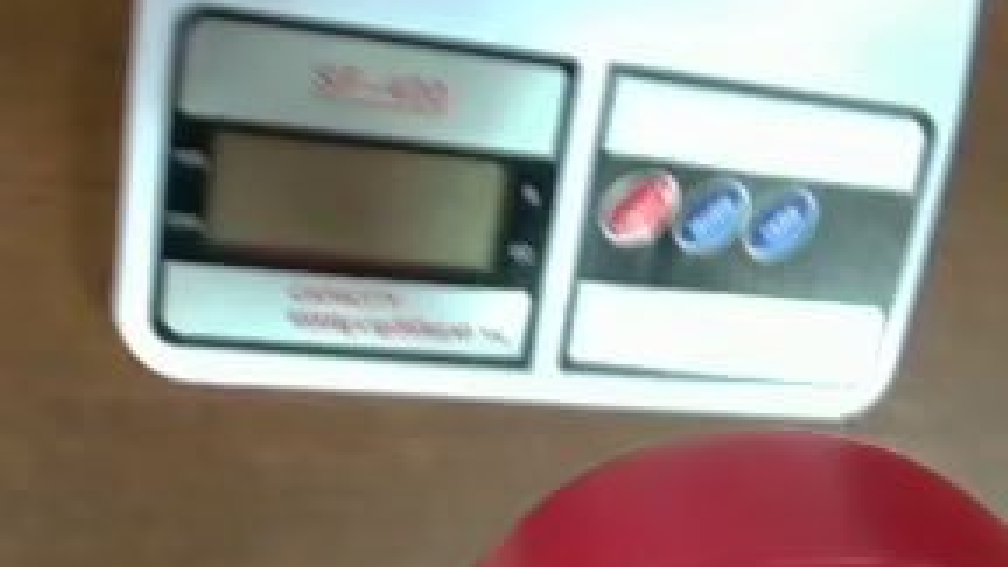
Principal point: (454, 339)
Write the position of the display relative to the camera as x, y, z, in centimeters, using the axes x forward, y right, z up.
Answer:
(19.4, -2.0, 2.3)
